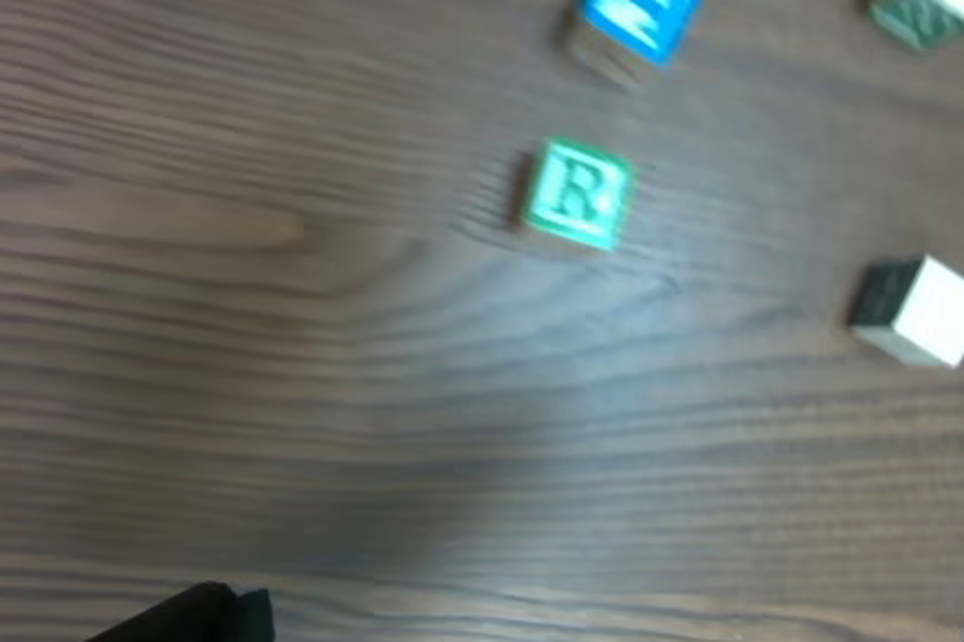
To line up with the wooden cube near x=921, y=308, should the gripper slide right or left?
right
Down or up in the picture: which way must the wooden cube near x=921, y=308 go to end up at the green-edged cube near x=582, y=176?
up
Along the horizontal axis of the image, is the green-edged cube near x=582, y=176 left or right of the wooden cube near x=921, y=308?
left
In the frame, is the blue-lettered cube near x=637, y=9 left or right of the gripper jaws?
right
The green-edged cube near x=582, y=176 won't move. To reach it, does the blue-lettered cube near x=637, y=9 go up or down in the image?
down
